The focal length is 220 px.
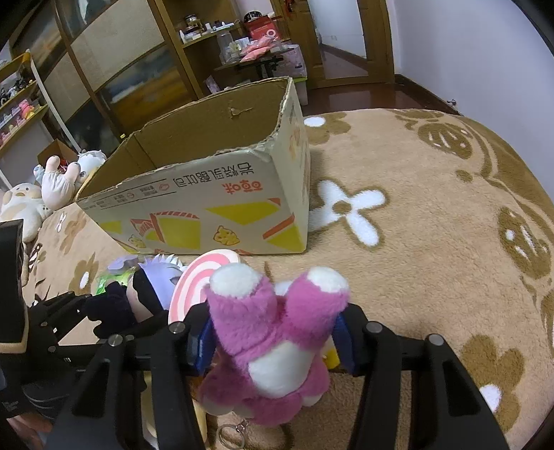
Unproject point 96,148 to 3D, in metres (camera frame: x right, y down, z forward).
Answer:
(-1.552, -0.671, 1.327)

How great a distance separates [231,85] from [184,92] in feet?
1.056

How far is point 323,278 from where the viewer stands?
0.294ft

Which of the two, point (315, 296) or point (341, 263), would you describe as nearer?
point (315, 296)

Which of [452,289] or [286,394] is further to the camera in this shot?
[452,289]

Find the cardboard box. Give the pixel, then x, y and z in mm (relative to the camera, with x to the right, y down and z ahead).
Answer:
(205,192), at (-47, -22, 140)

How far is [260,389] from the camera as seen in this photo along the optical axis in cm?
8.5

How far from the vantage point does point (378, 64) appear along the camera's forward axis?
137.0cm

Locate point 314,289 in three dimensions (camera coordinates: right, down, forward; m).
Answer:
(0.016, 0.026, 0.087)

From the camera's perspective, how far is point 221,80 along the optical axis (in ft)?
3.969

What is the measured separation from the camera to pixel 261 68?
119.5 centimetres

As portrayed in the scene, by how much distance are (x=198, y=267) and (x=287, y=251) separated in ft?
0.255

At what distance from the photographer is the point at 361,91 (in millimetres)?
1469

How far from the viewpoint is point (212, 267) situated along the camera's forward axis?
14.5cm

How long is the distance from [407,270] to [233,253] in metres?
0.135

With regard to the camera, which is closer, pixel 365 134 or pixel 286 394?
pixel 286 394

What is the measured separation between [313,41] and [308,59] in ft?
0.555

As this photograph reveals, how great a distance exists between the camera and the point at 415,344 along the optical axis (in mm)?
66
